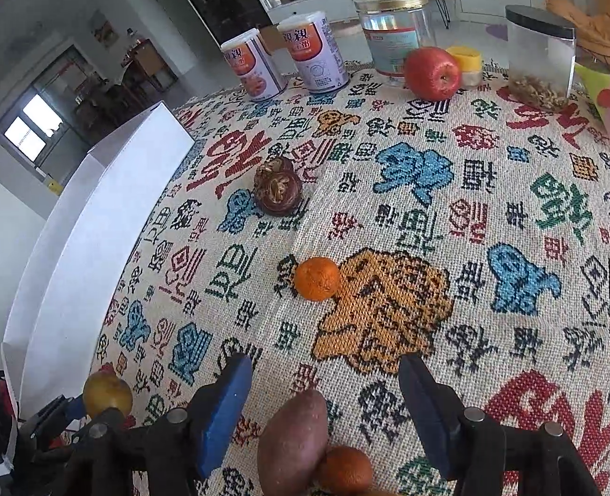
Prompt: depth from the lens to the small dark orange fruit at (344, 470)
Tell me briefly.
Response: Looks like 4.6 in.

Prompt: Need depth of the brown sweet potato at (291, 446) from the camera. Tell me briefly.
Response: 5.0 in.

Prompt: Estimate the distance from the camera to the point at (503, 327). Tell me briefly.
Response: I'd estimate 5.6 in.

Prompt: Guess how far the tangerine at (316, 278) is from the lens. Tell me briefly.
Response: 7.6 in, roughly.

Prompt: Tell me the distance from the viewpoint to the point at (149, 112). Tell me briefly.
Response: 14.6 in or so.

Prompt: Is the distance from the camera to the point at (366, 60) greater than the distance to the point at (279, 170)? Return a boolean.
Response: True

